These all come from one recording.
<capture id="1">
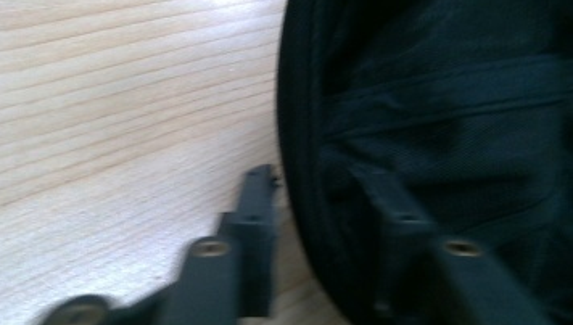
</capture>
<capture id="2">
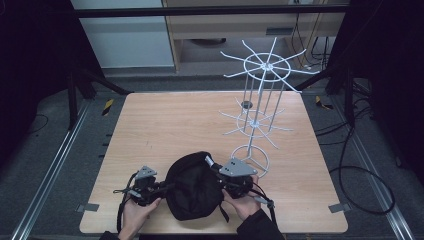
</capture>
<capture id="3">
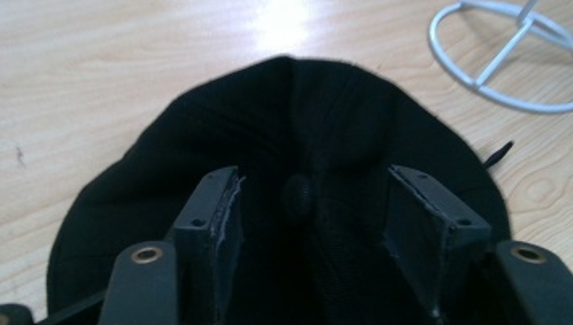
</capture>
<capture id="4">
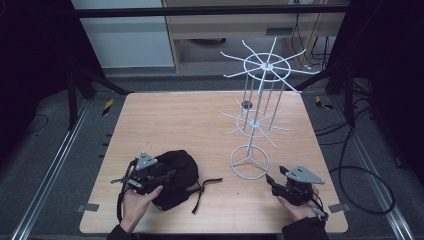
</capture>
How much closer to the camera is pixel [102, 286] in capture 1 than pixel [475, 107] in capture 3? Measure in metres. 0.156
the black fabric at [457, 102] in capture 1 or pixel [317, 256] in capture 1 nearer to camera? pixel [317, 256] in capture 1
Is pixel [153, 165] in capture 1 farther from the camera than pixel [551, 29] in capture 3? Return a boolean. False
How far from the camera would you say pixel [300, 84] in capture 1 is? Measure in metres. 0.083
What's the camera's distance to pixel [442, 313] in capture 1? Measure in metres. 0.063
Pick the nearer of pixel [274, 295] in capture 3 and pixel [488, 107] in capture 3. pixel [274, 295] in capture 3
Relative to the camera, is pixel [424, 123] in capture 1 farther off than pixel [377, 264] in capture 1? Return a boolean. True
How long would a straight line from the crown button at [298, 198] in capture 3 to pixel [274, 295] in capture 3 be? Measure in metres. 0.046
